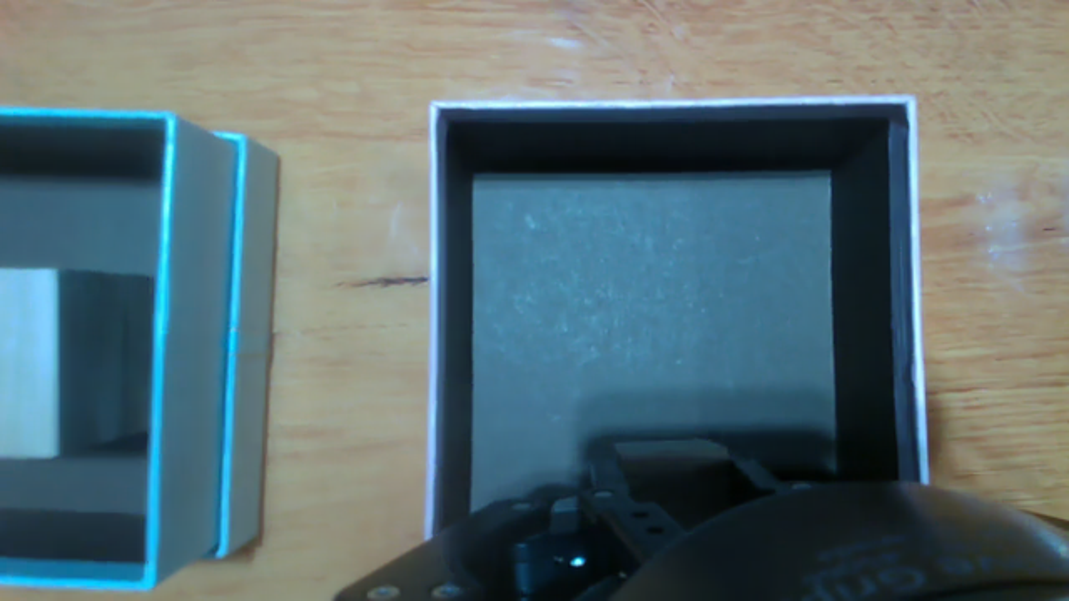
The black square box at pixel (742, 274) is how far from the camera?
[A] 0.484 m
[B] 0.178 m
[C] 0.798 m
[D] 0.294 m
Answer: D
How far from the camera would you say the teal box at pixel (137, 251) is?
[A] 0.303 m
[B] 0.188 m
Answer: A
